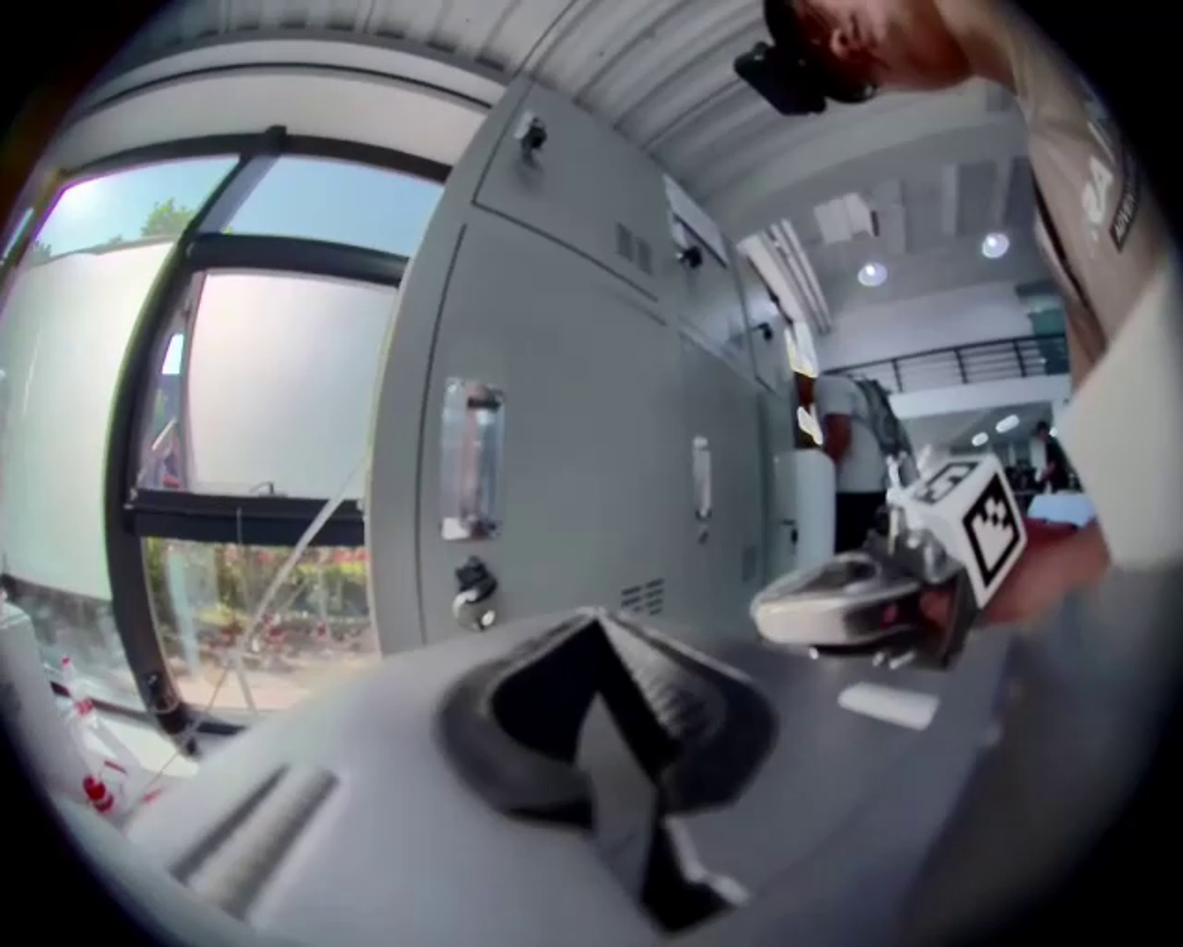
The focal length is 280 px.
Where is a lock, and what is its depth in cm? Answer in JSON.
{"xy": [475, 587], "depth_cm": 15.2}
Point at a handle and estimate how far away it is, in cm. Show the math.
Position in the image: (470, 459)
Edges: (440, 458), (499, 462)
Apparent size = √((499 − 440)² + (462 − 458)²) = 59 px
Actual size ≈ 4.0 cm
Distance = focal length × actual size / apparent size = 280 × 4.0 / 59 = 19.0 cm
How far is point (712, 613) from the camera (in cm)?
36.4
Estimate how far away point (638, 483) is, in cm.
28.0
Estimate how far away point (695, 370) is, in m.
0.371
